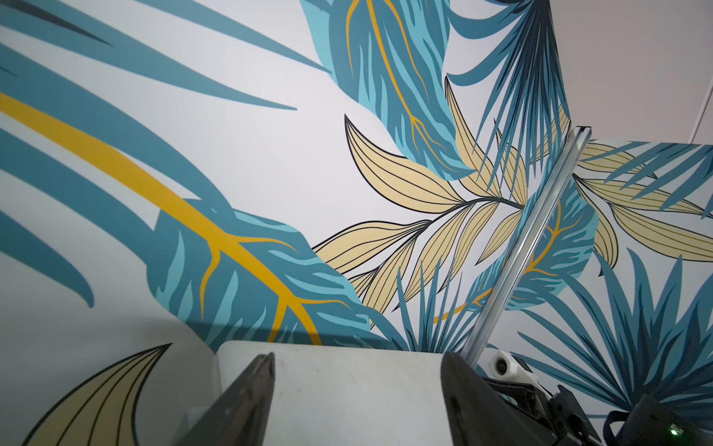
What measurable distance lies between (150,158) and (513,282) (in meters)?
0.682

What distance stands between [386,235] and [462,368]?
0.819 ft

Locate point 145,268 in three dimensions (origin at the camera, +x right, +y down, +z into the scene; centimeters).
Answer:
(-15.0, 3.1, 17.8)

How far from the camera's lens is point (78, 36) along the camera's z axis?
0.130 metres

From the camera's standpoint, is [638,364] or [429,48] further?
[638,364]

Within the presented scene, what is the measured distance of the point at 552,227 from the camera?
598 mm

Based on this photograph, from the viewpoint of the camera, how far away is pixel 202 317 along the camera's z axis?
213 mm

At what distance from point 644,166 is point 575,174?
11.0 cm

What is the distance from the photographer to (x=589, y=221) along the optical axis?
555mm

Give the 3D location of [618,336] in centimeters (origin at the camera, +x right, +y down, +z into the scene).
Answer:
(49.5, 20.1, 47.0)

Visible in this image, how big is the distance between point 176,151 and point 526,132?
1.880ft

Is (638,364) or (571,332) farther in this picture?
(571,332)

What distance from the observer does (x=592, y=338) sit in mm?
491

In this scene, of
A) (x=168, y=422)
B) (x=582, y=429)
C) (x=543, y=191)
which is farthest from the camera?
(x=543, y=191)

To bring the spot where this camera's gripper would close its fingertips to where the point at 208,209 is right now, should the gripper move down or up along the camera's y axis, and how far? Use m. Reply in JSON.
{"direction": "up", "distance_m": 0.060}

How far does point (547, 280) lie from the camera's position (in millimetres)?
571

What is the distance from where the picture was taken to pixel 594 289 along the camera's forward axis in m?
0.512

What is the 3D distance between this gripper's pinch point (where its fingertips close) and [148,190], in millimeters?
171

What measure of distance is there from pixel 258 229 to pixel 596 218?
0.699m

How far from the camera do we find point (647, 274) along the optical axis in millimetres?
469

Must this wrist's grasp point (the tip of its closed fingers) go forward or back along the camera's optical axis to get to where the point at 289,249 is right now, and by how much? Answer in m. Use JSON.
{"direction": "forward", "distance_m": 0.151}

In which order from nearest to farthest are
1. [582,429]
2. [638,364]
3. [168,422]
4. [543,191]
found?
[168,422] < [582,429] < [638,364] < [543,191]

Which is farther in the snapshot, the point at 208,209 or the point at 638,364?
the point at 638,364

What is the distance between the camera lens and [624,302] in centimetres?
47.8

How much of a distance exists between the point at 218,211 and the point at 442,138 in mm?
289

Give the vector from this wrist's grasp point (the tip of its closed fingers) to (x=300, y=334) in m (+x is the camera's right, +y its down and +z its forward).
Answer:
(-0.064, 0.070, 0.192)

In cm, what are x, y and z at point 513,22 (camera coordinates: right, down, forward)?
(23.2, -27.6, 36.7)
